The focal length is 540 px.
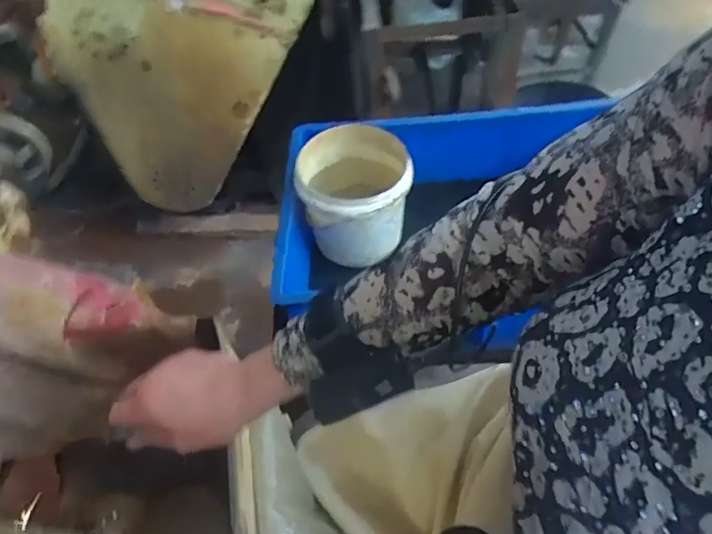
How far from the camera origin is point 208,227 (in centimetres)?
183.9

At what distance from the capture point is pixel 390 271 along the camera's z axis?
15.02 inches

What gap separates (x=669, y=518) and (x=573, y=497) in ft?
0.126

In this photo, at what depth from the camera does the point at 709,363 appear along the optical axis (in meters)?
0.190

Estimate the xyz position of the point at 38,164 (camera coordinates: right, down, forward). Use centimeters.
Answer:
(-49.6, -16.1, 84.0)

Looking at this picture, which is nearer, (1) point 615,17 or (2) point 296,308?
(2) point 296,308

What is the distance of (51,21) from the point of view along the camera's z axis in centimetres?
123.4

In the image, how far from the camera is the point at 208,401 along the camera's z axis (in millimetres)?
425

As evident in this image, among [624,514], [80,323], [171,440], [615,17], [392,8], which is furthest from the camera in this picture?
[615,17]

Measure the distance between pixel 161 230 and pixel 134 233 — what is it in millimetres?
88

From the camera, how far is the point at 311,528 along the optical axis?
1.783 ft

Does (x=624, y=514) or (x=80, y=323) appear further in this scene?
(x=80, y=323)

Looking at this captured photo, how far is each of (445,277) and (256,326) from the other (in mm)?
1292

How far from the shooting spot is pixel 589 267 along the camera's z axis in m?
0.303

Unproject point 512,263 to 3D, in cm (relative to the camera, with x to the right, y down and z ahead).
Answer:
(9.9, -0.2, 33.9)

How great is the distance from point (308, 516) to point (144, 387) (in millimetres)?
242

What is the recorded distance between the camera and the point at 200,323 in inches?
20.04

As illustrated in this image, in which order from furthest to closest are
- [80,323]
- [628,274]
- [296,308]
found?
[296,308], [80,323], [628,274]

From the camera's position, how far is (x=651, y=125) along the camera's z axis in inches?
9.90

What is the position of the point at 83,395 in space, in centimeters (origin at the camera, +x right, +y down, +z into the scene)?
(-28.4, 13.5, 56.1)

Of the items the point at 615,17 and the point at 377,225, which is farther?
the point at 615,17

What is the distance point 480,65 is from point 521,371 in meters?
2.172

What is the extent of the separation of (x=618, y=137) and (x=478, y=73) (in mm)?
2183
